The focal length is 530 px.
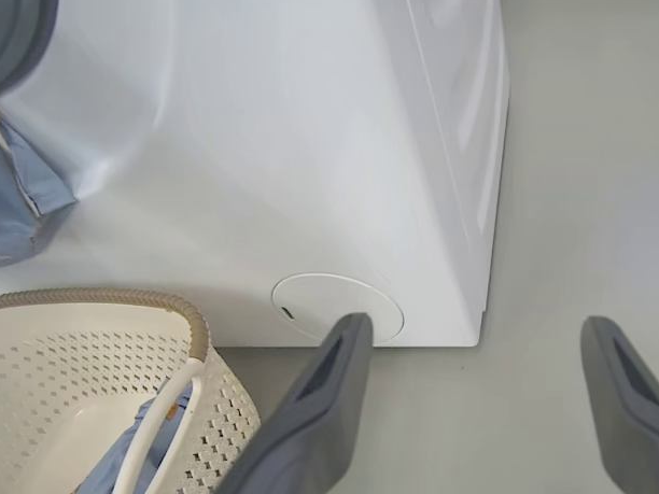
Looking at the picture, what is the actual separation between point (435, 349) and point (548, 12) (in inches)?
23.88

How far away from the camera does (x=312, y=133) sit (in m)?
0.298

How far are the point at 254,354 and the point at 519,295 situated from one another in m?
0.266

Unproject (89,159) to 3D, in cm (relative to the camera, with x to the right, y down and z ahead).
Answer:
(-15.4, -5.8, 38.9)

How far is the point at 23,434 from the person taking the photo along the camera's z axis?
0.573 m

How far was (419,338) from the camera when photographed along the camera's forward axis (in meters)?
0.446

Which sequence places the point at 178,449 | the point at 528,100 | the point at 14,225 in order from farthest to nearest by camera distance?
the point at 528,100 > the point at 14,225 > the point at 178,449

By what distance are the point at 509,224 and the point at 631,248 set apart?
0.415 ft

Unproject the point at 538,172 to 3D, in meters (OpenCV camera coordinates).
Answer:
(0.235, -0.085, 0.561)

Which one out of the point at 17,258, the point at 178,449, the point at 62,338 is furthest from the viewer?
the point at 62,338

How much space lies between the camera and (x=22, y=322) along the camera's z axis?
53.1cm

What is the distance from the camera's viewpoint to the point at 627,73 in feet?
2.018

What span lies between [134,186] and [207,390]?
14.6 centimetres

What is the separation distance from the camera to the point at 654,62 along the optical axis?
1.998 feet

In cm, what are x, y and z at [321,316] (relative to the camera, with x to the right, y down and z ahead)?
(-0.5, 5.8, 45.2)

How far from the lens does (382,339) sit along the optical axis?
462 millimetres

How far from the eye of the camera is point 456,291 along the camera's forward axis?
381mm

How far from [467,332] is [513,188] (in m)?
0.216

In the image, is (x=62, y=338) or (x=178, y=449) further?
(x=62, y=338)

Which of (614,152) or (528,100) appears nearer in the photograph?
(614,152)

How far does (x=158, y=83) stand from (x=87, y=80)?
6.1 cm

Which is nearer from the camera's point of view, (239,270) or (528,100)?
(239,270)

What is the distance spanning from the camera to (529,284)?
18.68 inches
